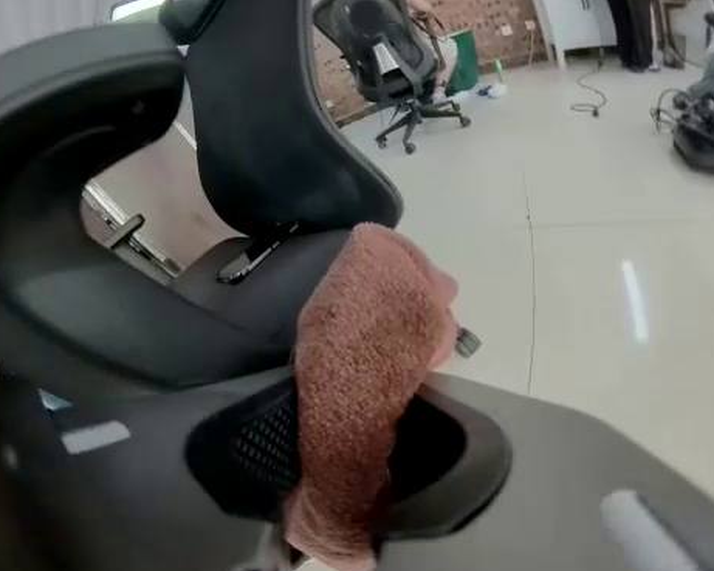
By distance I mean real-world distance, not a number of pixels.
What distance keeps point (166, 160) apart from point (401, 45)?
1214 millimetres

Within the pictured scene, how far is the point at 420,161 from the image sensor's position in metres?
1.09

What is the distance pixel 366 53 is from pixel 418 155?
647mm

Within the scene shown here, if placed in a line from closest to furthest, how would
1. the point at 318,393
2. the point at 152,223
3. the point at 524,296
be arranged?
the point at 318,393 → the point at 524,296 → the point at 152,223

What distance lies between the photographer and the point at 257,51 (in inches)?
8.42

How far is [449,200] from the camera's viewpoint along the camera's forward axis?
32.18 inches

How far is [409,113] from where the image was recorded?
4.105 ft

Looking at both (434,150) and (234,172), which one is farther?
(434,150)

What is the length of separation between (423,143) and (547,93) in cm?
91.5

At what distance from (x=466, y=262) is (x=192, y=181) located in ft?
3.06

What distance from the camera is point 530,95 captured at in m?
0.99

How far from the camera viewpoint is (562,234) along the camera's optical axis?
51.1 cm

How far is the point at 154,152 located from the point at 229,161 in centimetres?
47.6

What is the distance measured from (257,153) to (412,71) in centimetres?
114.0

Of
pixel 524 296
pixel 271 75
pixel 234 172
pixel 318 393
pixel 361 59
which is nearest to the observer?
pixel 318 393

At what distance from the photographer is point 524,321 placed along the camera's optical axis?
1.535 ft

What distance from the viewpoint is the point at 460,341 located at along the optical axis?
46.9 cm

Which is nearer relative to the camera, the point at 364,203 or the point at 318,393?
the point at 318,393

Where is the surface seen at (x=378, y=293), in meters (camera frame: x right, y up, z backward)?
(0.007, -0.002, -0.071)

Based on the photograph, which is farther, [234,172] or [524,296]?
[524,296]

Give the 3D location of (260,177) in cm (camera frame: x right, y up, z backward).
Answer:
(-16.8, 18.4, -35.7)

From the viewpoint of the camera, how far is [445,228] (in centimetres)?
75.0

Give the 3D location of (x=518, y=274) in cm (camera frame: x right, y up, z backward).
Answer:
(41.4, 1.7, -53.4)
